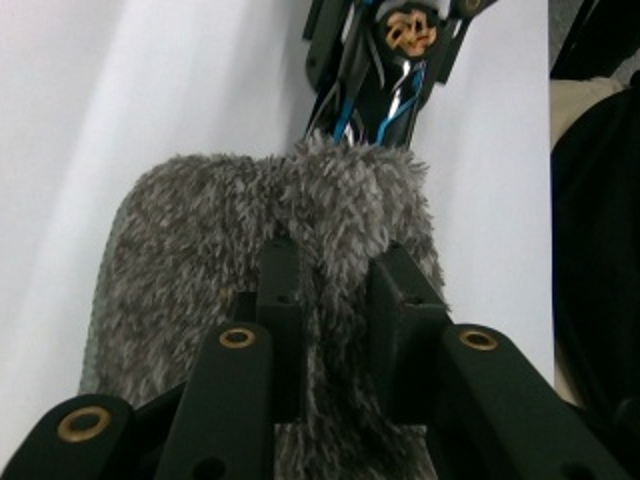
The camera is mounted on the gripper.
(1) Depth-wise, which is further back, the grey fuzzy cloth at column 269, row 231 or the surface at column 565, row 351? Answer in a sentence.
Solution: Comparing how far the grey fuzzy cloth at column 269, row 231 and the surface at column 565, row 351 are from the camera, the farther is the surface at column 565, row 351.
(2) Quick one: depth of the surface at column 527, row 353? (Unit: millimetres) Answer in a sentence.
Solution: In this image, the depth of the surface at column 527, row 353 is roughly 189 mm.
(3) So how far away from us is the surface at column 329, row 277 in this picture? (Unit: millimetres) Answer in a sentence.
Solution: Along the camera's viewing axis, the surface at column 329, row 277 is 90 mm out.
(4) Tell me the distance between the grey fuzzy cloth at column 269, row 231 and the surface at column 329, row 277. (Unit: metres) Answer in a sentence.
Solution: A straight line from the grey fuzzy cloth at column 269, row 231 to the surface at column 329, row 277 would be 0.019 m long.
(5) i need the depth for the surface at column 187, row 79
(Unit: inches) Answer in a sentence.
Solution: Seen from the camera, the surface at column 187, row 79 lies at a depth of 8.1 in.
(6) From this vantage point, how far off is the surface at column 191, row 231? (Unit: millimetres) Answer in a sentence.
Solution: The camera is separated from the surface at column 191, row 231 by 106 mm.
